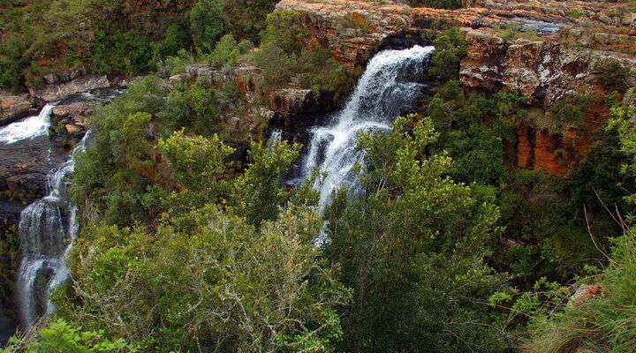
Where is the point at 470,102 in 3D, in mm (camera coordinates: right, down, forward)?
(5554, -2689, 18078)

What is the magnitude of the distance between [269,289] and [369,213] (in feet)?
9.28

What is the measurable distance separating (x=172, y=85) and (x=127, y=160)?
15.6ft

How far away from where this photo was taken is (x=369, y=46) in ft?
70.9

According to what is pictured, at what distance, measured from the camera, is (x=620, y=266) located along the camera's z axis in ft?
19.0

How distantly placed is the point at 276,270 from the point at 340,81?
15.0 meters

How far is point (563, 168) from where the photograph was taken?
53.5ft

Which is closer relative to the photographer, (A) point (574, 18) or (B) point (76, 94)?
(A) point (574, 18)

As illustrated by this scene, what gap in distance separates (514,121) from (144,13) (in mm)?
29992

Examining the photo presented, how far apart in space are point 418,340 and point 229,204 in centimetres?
495

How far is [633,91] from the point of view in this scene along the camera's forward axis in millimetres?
13969

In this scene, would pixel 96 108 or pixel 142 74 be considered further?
pixel 142 74

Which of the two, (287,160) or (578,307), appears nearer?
(578,307)

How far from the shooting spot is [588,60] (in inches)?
617

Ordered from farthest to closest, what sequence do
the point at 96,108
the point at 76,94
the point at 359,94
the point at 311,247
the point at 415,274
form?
the point at 76,94 → the point at 96,108 → the point at 359,94 → the point at 415,274 → the point at 311,247

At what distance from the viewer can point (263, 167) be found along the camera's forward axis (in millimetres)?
10859

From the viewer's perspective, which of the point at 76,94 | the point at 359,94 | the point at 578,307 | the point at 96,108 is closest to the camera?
the point at 578,307

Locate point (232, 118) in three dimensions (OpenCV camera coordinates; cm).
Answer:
(-376, -255, 2186)

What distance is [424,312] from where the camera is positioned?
29.2 feet

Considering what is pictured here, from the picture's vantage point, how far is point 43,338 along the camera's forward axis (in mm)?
6445

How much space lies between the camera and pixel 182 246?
312 inches

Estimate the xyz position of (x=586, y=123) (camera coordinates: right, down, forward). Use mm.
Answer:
(8372, -1663, 15438)

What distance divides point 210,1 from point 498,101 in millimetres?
22833
